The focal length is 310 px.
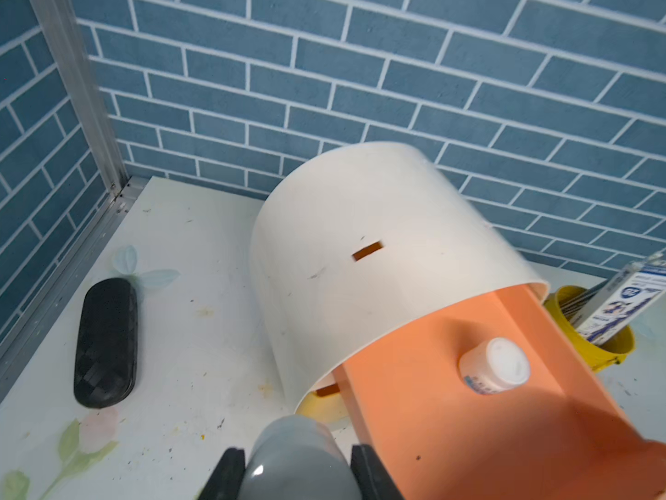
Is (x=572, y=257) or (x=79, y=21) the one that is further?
(x=572, y=257)

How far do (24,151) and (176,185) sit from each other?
0.717ft

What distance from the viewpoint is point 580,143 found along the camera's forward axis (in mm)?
512

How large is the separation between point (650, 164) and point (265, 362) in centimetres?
62.9

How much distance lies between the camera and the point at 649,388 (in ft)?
1.741

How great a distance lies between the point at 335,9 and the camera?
16.07 inches

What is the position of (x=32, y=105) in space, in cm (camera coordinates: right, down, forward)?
(-40.3, -18.1, 38.5)

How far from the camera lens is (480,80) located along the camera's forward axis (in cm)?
45.7

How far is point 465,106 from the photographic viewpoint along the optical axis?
0.481 m

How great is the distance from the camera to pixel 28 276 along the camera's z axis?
40.5 centimetres

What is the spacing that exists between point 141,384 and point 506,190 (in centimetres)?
62.2

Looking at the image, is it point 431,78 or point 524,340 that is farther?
point 431,78

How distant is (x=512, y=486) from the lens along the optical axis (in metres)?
0.218

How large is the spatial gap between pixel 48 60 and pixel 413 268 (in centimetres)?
54.7

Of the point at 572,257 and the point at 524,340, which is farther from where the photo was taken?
the point at 572,257

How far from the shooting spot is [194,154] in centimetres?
55.4

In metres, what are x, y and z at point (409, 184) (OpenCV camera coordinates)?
(0.061, -0.049, 0.269)
